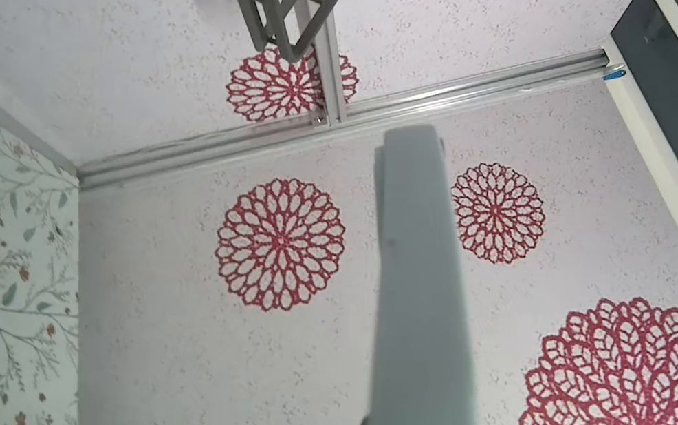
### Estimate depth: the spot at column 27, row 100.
68.1 cm

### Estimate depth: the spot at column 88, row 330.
77.8 cm

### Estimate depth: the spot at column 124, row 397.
74.1 cm

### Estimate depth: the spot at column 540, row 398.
66.7 cm

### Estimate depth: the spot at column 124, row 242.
81.9 cm

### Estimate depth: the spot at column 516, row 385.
67.6 cm

